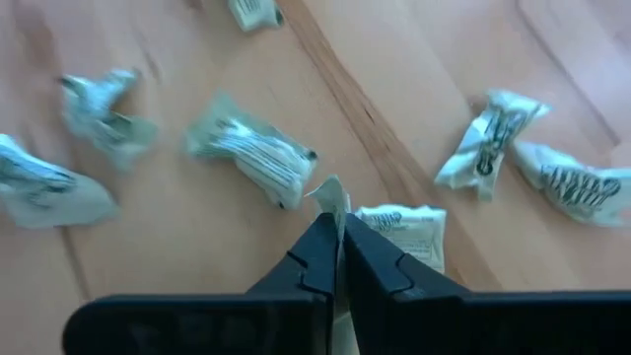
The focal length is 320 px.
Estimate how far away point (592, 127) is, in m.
0.146
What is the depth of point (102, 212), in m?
0.119
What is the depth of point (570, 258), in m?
0.131
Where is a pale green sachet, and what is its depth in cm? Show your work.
Position in the image: (121, 134)
Opposite edges: (95, 81), (128, 170)
Apparent size = √((128 - 95)² + (170 - 81)²) = 95 px
Real size ≈ 3.6 cm
Distance = focal length × real size / apparent size = 320 × 3.6 / 95 = 12.1 cm
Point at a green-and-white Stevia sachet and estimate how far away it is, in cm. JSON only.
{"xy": [469, 171], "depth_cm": 12.9}
